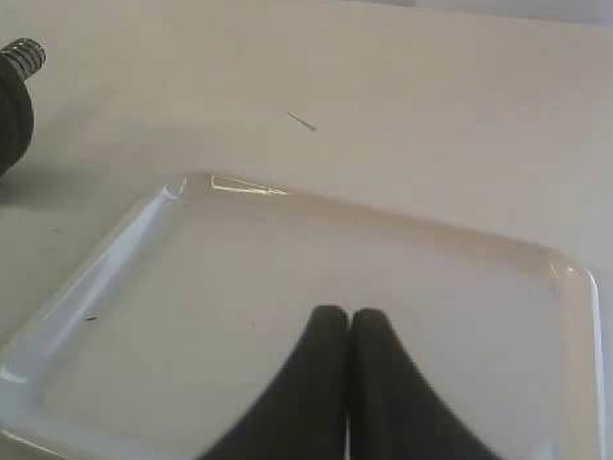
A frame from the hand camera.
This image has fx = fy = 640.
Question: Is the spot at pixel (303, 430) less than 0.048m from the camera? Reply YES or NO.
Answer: NO

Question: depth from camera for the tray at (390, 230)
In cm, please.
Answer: approximately 37.9cm

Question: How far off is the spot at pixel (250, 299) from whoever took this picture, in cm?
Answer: approximately 33.5cm

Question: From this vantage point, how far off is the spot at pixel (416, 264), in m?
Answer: approximately 0.356m

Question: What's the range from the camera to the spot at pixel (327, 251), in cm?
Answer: approximately 36.4cm

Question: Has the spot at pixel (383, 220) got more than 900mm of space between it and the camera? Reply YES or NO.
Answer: NO

